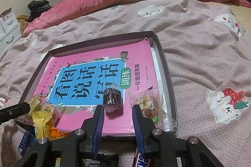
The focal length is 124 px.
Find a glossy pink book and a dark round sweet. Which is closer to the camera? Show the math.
Glossy pink book: at (88, 76), depth ≈ 24.8 cm
Dark round sweet: at (112, 96), depth ≈ 17.4 cm
Depths: 17.4 < 24.8
Closer: dark round sweet
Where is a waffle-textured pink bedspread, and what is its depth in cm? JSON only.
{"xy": [211, 60], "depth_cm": 19.4}
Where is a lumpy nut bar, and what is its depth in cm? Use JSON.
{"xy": [149, 104], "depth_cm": 13.8}
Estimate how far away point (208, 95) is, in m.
0.17
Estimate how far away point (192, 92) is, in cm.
17.2
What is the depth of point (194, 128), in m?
0.13
